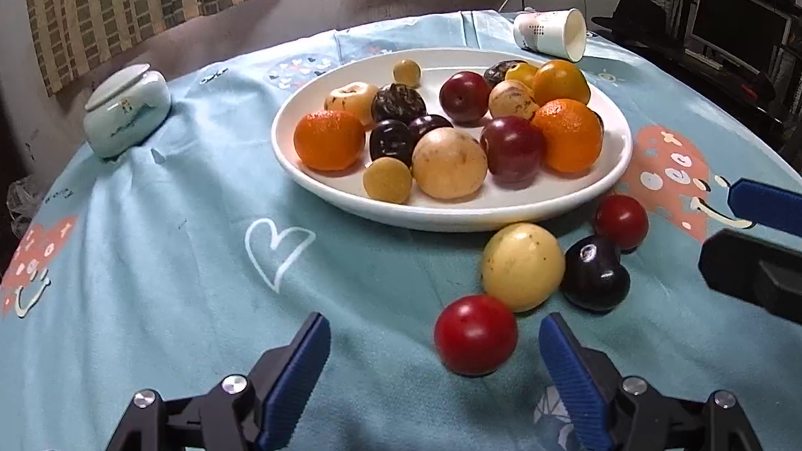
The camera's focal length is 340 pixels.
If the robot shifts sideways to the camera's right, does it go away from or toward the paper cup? Toward
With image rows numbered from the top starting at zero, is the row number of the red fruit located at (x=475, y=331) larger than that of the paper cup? Yes
